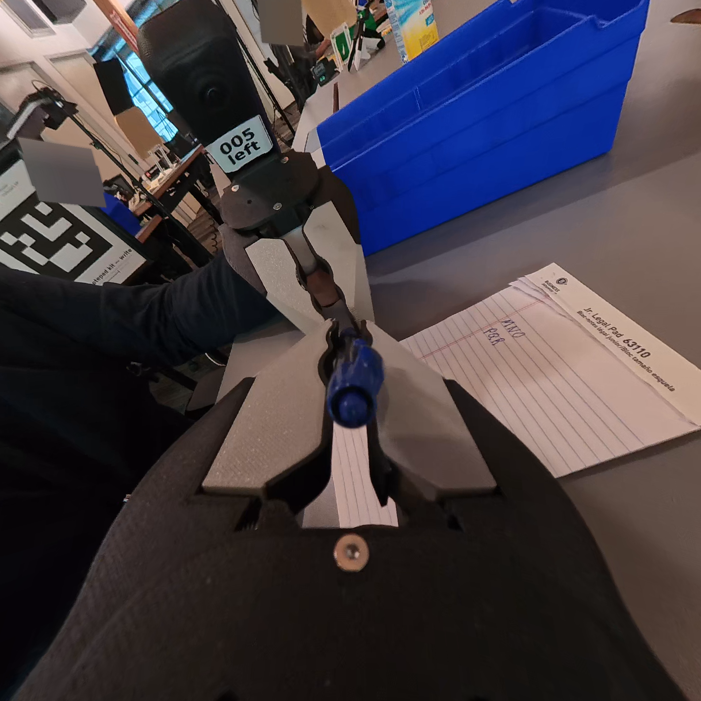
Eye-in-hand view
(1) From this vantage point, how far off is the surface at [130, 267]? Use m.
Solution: About 0.740 m from the camera.
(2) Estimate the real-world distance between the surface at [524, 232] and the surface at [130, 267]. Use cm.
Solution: Around 86.2 cm, point to point.
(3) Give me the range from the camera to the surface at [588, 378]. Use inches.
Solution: Its depth is about 6.4 in.
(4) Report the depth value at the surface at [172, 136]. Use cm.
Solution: It's roughly 403.1 cm from the lens.
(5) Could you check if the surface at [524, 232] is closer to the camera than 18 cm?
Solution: No
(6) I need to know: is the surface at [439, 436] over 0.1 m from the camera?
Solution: No
